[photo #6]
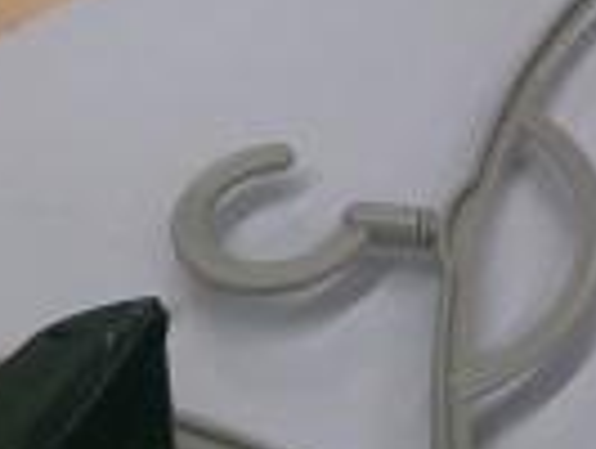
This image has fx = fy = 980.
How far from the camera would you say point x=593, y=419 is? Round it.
About 26 cm
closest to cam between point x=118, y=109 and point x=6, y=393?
Point x=6, y=393
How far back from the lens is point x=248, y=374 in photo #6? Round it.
About 29 cm
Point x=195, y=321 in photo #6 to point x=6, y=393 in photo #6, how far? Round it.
About 22 cm
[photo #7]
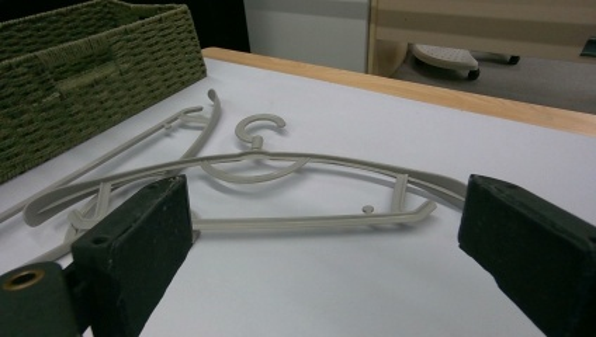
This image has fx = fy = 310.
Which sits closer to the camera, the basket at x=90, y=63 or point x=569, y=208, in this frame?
Point x=569, y=208
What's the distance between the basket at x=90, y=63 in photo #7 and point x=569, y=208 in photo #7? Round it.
About 58 cm
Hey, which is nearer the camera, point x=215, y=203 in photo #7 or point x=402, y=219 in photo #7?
Point x=402, y=219 in photo #7
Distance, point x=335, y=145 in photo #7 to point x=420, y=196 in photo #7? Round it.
About 12 cm
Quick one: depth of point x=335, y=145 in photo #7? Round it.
About 37 cm
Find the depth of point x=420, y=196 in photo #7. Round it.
About 29 cm
